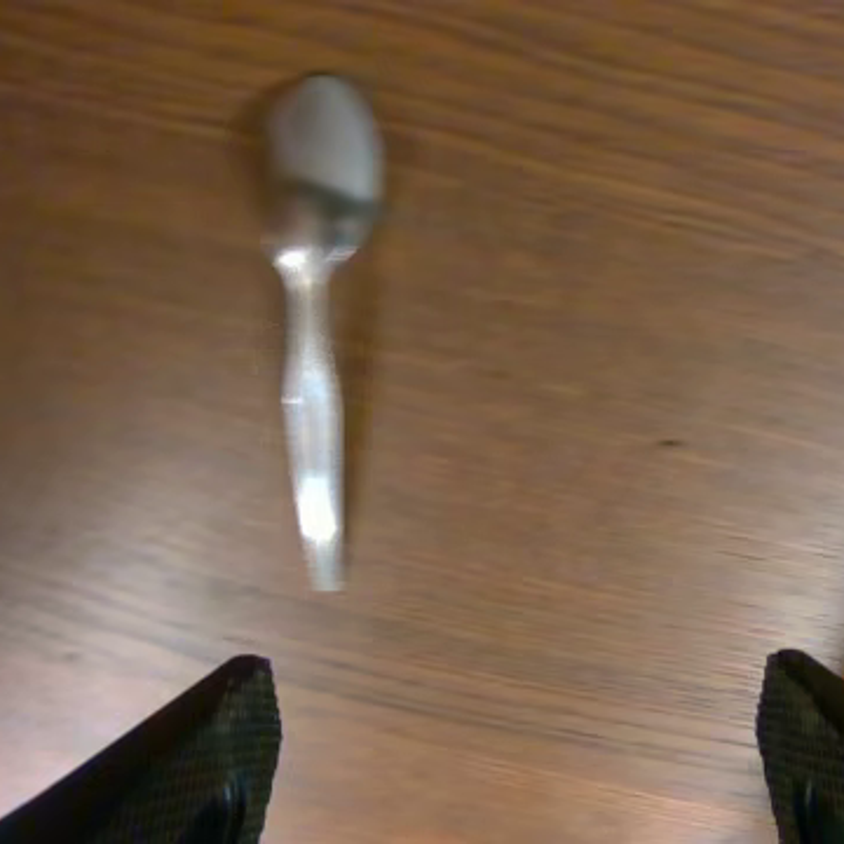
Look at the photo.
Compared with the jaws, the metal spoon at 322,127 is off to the left.
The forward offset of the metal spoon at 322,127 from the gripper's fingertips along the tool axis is 4.5 inches.
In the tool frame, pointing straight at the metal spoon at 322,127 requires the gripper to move up.
